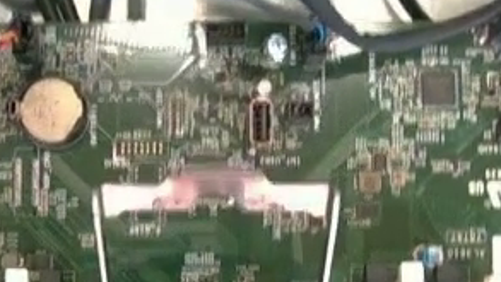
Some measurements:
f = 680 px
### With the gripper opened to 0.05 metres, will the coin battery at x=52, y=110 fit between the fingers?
yes

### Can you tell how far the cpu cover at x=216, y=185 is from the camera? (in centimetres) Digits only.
21.2

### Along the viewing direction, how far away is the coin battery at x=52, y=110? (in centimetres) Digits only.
21.1

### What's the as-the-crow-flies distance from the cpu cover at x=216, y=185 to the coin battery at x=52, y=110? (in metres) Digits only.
0.056

